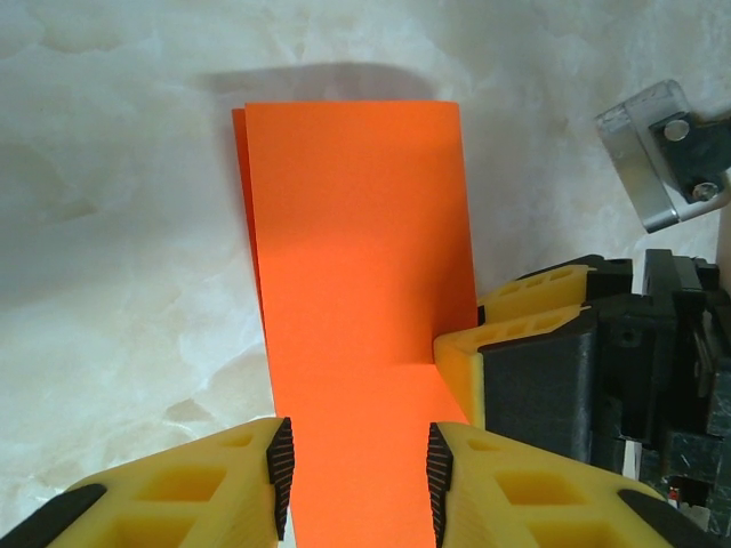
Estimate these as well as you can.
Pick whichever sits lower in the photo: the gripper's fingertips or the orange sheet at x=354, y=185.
the gripper's fingertips
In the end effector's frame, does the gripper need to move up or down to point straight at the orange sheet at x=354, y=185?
up
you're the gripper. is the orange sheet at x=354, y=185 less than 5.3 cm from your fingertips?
no
